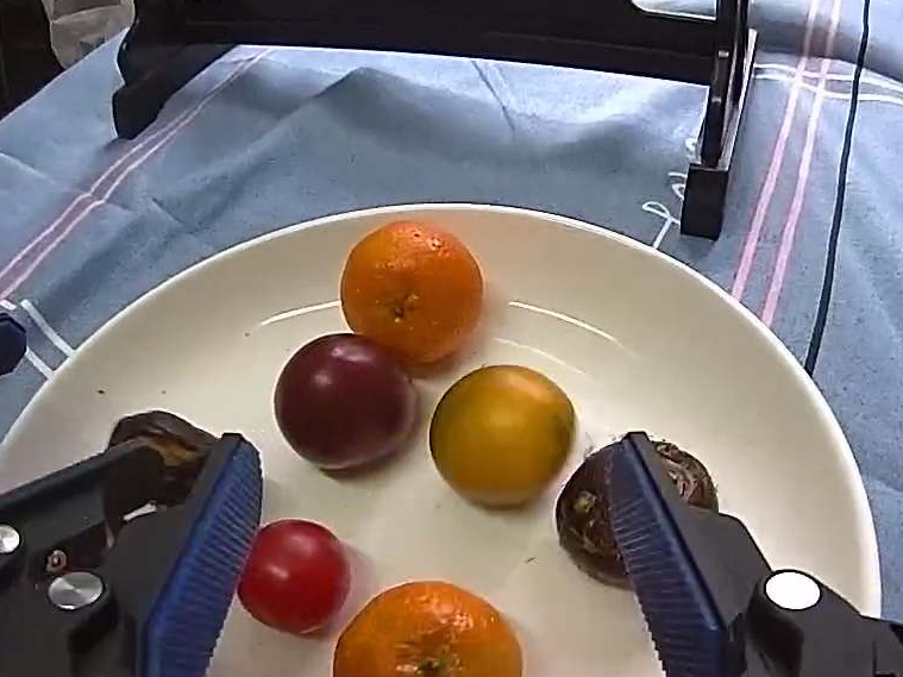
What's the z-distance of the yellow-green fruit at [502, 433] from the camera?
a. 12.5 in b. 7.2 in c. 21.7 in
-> b.
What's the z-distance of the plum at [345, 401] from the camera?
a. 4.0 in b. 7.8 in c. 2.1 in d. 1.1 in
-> b.
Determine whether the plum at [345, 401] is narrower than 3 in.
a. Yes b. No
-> a.
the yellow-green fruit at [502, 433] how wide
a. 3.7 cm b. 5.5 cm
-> a.
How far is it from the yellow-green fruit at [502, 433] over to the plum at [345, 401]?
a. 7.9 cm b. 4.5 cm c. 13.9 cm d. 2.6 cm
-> b.
